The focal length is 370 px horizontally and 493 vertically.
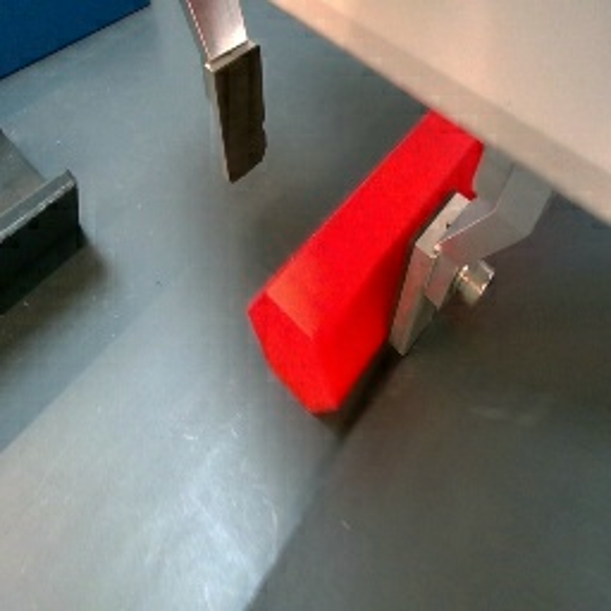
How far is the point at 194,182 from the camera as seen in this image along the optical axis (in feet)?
0.625

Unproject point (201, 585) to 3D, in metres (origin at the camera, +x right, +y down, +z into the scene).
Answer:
(-0.029, 0.063, 0.111)

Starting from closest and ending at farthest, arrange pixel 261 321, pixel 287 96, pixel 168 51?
pixel 261 321, pixel 287 96, pixel 168 51

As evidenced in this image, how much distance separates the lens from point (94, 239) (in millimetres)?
173

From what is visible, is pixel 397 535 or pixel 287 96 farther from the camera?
pixel 287 96

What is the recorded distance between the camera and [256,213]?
181mm

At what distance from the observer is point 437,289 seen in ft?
0.375

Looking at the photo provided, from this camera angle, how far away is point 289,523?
0.119 metres

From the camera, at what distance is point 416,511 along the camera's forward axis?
3.49 inches

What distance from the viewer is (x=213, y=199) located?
185mm

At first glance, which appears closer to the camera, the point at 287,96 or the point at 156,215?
the point at 156,215

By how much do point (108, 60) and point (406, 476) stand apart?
26.3 centimetres

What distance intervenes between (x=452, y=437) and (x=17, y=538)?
5.22 inches

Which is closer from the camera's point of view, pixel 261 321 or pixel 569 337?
pixel 569 337

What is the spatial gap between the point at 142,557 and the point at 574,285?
142 mm

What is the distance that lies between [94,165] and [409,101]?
18.2 centimetres

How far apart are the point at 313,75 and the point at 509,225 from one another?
0.588 ft

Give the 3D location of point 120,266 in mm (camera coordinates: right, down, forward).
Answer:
(-80, -13, 166)

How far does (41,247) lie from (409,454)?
6.06 inches

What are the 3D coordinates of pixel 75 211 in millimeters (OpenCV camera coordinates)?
(-94, -30, 155)

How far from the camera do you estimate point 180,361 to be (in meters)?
0.144

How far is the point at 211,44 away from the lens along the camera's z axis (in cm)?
14.0

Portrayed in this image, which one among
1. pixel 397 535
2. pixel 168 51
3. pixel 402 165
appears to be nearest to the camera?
pixel 397 535
